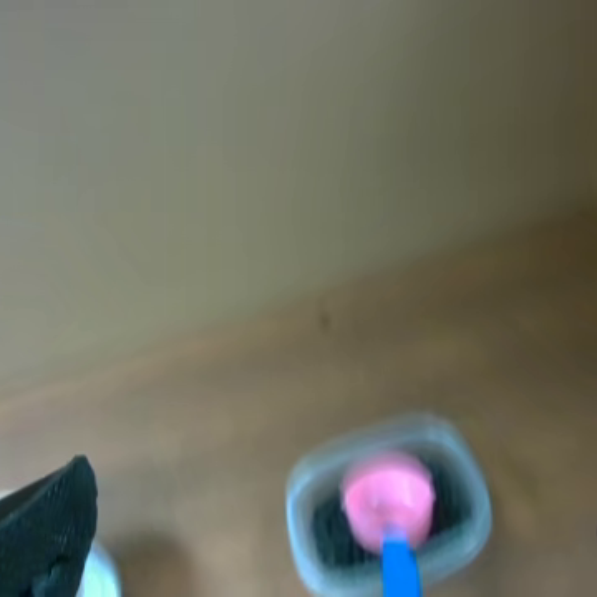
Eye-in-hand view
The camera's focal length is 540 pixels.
### left/right distance from the fingertips to the pink scoop
Reply in plain English.
Something like 2.3 cm right.

### What is the forward (approach-axis) distance from the jaw tips to the pink scoop? Reply in plain English.
Around 28.0 cm to go.

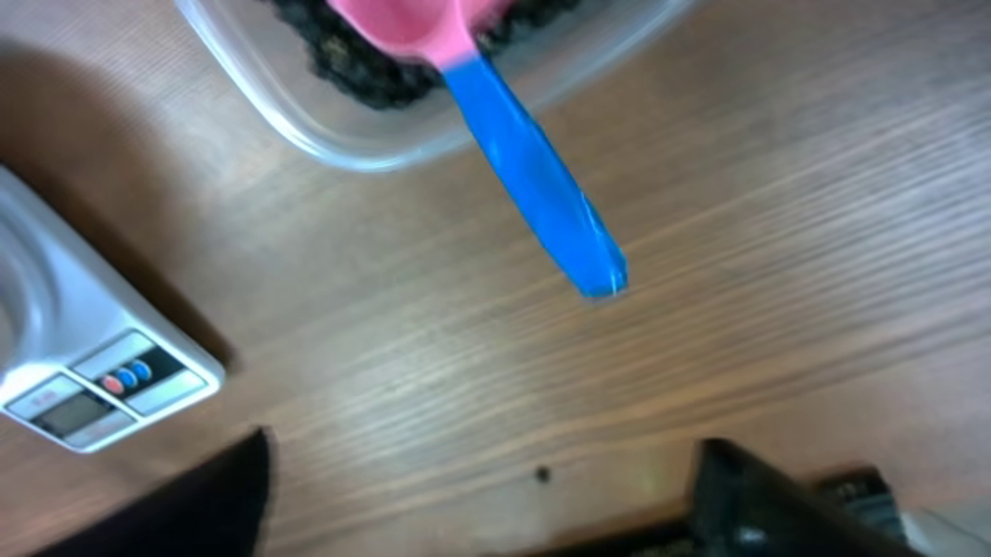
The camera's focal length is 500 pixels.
### left/right distance from the fingertips to the scale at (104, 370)
Reply in plain English.
Something like 23.8 cm left.

### What is the forward (approach-axis) distance from the jaw tips to the scale? Reply in plain English.
Around 18.0 cm to go.

